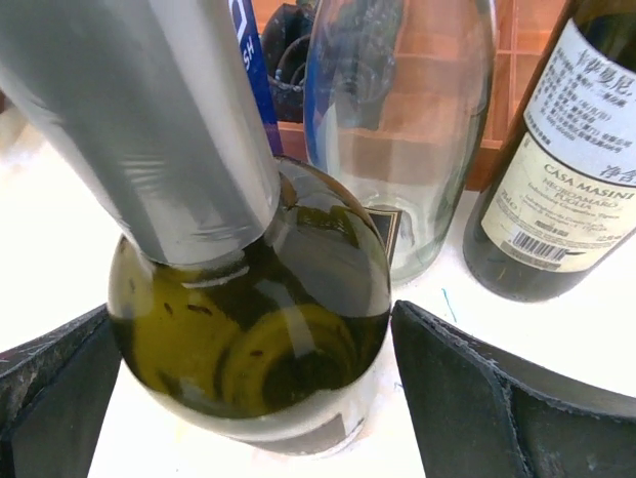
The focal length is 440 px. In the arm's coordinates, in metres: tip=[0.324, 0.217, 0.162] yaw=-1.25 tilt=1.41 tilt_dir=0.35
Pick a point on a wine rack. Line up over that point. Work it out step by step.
Wine rack: at (521, 21)
Where the gripper would land: (303, 402)
Offset right in the picture ≈ 0.197 m
Offset up in the picture ≈ 0.284 m
Picture right, in the arm's axes = (cos(yaw), sin(yaw)) = (cos(-1.25), sin(-1.25)) = (0.315, -0.949)
Picture up, in the arm's axes = (-sin(yaw), cos(yaw)) = (0.949, 0.315)
Move = offset right × picture right + offset up × picture up = 0.197 × (0.315, -0.949) + 0.284 × (0.949, 0.315) = (0.332, -0.097) m
New position = tip + move = (0.324, 0.217) + (0.332, -0.097) = (0.656, 0.120) m
Distance to move = √(0.332² + (-0.097)²) = 0.346 m
Already lined up (within 0.02 m)? 0.346 ≥ 0.02, so no
